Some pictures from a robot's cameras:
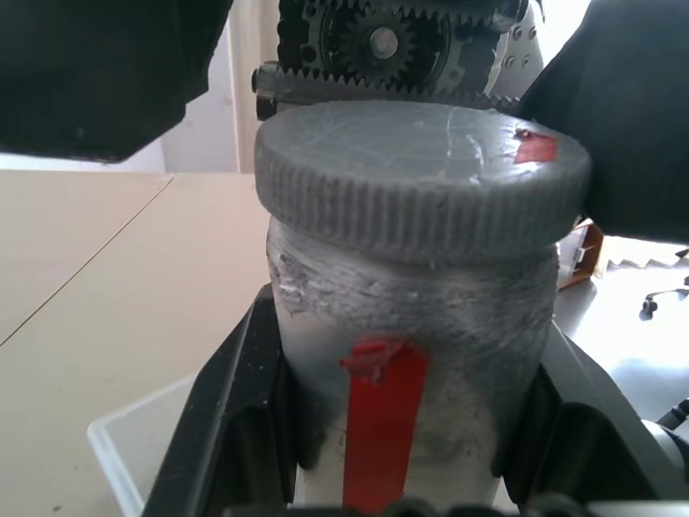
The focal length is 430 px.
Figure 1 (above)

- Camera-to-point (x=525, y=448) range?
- 0.067 m
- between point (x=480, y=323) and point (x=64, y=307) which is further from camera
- point (x=64, y=307)
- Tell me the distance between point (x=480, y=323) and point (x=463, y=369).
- 0.007 m
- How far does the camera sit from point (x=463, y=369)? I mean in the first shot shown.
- 0.057 m
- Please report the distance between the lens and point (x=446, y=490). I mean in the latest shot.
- 0.068 m
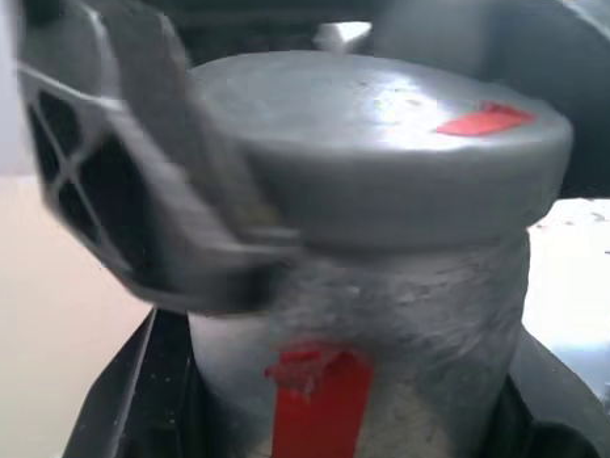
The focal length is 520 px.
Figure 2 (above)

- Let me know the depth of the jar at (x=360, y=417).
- 0.057 m
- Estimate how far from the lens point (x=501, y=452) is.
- 0.064 m
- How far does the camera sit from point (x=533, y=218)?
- 0.057 m
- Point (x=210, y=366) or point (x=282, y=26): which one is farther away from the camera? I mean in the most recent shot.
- point (x=282, y=26)
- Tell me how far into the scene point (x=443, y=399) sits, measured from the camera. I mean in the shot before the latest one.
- 0.058 m
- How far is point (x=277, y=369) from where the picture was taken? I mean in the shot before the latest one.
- 0.063 m
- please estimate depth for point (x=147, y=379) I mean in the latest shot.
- 0.060 m
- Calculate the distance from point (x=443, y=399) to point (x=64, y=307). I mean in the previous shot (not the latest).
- 0.385 m
